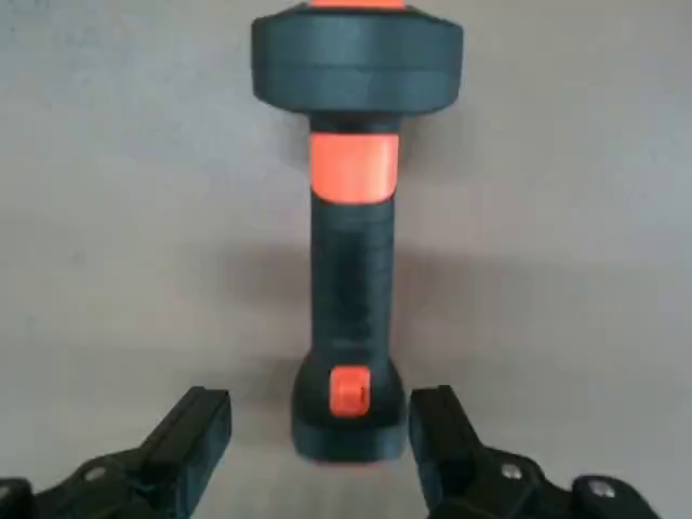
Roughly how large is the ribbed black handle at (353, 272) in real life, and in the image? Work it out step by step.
Physical size ≈ 5.4 cm
Opposite edges: (353, 204), (353, 350)
Size in the image = 350 − 204 = 146 px
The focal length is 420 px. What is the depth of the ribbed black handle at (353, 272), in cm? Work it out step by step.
Depth = focal length × physical size ÷ size in the image = 420 × 5.4 ÷ 146 = 15.5 cm
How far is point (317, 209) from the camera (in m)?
0.15
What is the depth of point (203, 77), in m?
0.20
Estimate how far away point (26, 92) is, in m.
0.20
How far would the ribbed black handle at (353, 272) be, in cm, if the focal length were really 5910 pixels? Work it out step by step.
Depth = focal length × physical size ÷ size in the image = 5910 × 5.4 ÷ 146 = 218.6 cm
